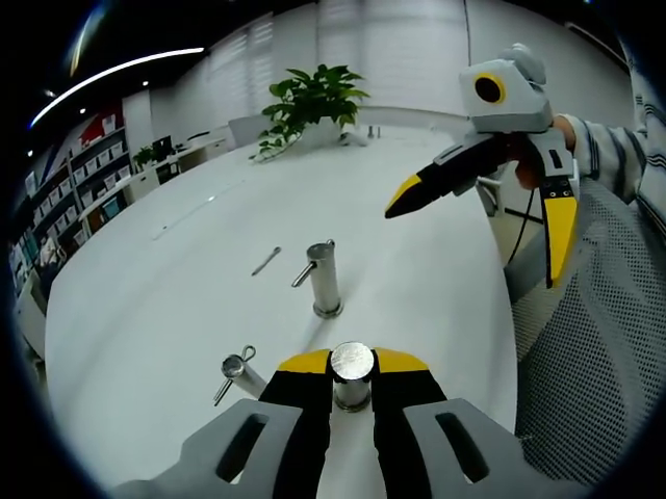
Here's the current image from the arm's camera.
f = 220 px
the held pin at (353, 372) further than 5.7 centimeters from cam
Reply YES or NO. Answer: YES
Is the point at (527, 285) more distant from the camera than 33 centimeters? Reply YES or NO. Answer: NO
Which of the two, the point at (492, 317) or the point at (415, 108), is further from the camera? Answer: The more distant is the point at (415, 108).
